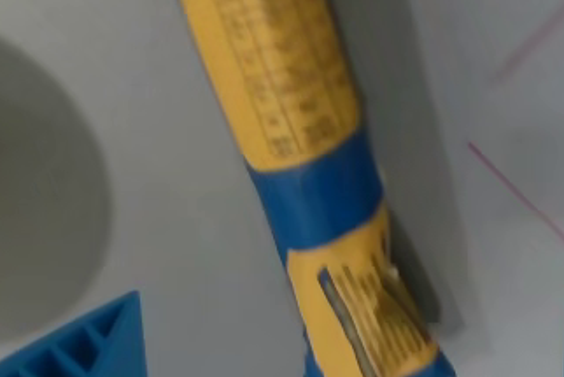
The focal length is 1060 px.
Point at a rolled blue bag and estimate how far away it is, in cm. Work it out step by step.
Position in the image: (305, 137)
Opposite edges: (241, 153), (362, 113)
Span in the image = sqrt((362 - 241)**2 + (153 - 113)**2) = 127 px
True span ~ 3.1 cm
Distance = focal length * true span / span in the image = 1060 * 3.1 / 127 = 25.9 cm
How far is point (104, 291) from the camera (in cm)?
30.4
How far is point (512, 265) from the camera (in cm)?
29.8
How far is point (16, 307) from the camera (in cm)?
30.6
